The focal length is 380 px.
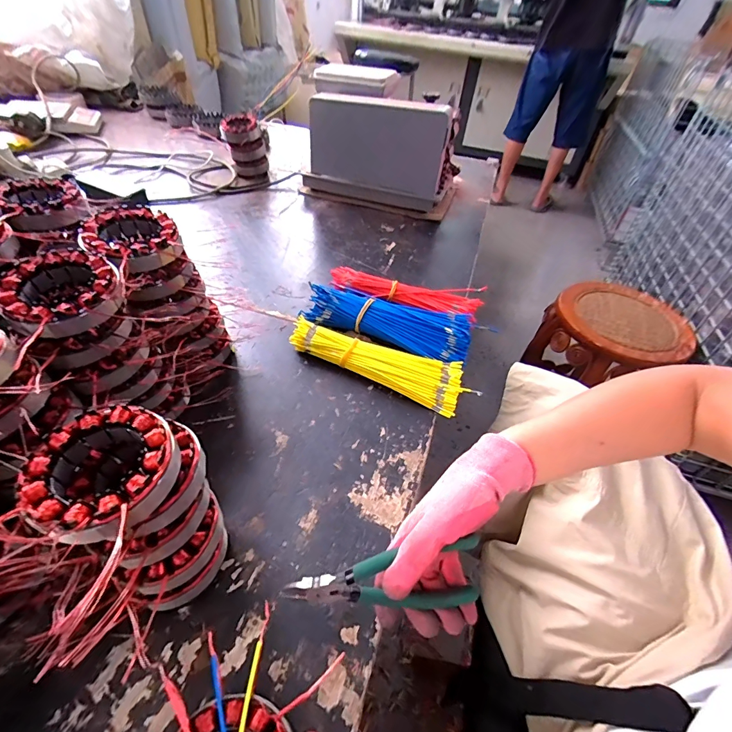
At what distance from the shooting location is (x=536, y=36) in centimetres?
196.2

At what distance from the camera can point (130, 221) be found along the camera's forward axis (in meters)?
0.403

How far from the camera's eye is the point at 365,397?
1.619 feet

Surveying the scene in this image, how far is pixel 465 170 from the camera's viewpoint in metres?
1.040

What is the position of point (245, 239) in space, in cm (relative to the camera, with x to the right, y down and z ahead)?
(-23.5, -24.6, 74.7)

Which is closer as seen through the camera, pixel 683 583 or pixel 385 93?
pixel 683 583

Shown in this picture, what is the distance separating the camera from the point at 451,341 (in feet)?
1.751

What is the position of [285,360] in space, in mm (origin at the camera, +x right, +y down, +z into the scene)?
(-112, -8, 534)

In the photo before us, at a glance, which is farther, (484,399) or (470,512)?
(484,399)

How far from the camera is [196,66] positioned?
1.703 m

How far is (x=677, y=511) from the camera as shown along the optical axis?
422 millimetres

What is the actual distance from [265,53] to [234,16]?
259 mm

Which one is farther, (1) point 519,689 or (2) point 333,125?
(2) point 333,125

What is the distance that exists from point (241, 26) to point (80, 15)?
100.6cm

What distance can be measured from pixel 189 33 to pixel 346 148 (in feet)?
4.517

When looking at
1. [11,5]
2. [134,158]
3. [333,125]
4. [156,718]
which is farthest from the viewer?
[11,5]

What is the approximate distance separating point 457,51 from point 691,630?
264.4 cm

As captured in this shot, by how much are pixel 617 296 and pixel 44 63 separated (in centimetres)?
176.1

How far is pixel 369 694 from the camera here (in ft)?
2.347

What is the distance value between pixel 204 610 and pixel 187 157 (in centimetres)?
107.4

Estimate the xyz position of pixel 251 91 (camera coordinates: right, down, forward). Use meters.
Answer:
(-0.599, -1.434, 2.004)

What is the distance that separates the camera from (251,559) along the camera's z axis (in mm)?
354

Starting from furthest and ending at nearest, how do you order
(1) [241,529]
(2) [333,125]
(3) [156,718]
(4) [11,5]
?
(4) [11,5] > (2) [333,125] > (1) [241,529] > (3) [156,718]
